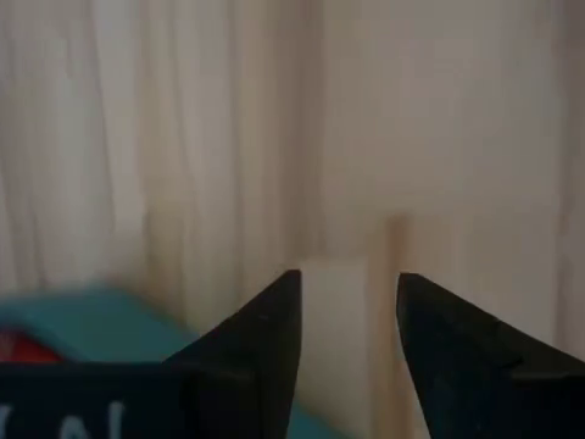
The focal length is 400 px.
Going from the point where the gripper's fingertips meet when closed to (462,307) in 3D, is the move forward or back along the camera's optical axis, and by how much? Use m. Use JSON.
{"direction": "back", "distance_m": 0.030}

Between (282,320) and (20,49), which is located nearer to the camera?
(282,320)

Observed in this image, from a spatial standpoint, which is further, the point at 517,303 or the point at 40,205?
the point at 40,205

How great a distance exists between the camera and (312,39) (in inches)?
8.05

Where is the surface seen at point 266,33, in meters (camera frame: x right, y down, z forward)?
(-0.014, -0.099, 0.212)

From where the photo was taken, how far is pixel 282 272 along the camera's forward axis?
22.3cm

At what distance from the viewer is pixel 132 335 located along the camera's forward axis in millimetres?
204

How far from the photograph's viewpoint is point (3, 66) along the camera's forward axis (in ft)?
0.887

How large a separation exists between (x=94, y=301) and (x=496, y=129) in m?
0.226

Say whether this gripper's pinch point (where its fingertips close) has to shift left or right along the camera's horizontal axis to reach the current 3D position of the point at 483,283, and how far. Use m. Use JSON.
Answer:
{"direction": "right", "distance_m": 0.077}

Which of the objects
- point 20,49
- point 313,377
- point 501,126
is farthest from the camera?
point 20,49

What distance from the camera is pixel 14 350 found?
181 mm

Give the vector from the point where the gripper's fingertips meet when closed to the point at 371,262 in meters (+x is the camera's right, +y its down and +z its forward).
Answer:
(0.024, 0.003, 0.098)

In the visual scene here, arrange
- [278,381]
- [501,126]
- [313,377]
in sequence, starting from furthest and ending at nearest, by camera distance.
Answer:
[313,377] > [501,126] > [278,381]

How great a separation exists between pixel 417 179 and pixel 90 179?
0.656 feet

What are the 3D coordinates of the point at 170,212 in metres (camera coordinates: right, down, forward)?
(-0.073, -0.004, 0.242)

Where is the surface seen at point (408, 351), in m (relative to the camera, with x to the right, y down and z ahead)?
(0.028, 0.032, 0.093)

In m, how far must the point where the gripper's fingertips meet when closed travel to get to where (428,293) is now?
0.025

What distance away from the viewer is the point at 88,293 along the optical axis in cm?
22.8

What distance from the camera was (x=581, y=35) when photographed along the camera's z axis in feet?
0.546

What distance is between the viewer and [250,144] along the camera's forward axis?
0.221m

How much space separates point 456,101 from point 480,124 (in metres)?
0.016

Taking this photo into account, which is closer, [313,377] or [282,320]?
[282,320]

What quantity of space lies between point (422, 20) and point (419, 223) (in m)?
0.099

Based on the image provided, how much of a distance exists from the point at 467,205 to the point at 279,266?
10.5 cm

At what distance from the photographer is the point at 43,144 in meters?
0.267

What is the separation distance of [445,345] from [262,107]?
173mm
